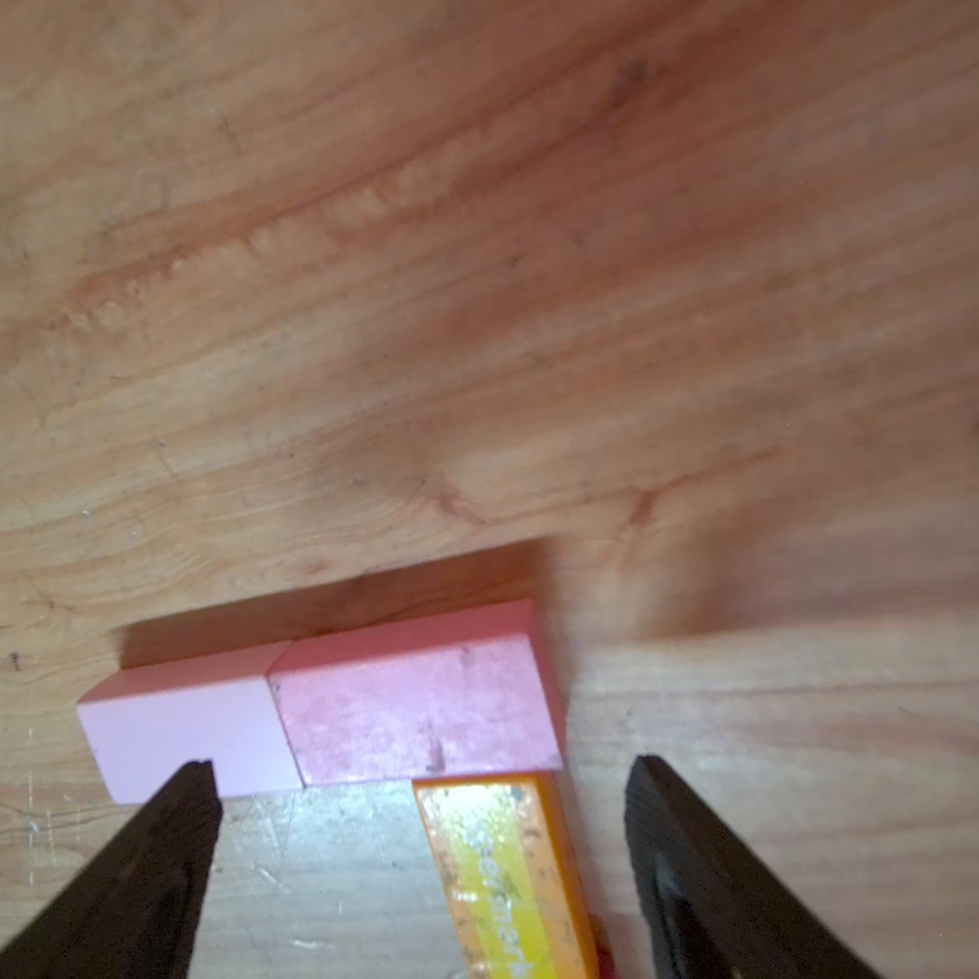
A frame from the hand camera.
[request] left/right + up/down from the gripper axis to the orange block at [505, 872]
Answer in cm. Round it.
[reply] right by 2 / down by 4
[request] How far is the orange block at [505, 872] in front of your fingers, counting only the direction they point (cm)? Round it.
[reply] 1
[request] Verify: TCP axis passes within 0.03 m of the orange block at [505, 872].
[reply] No
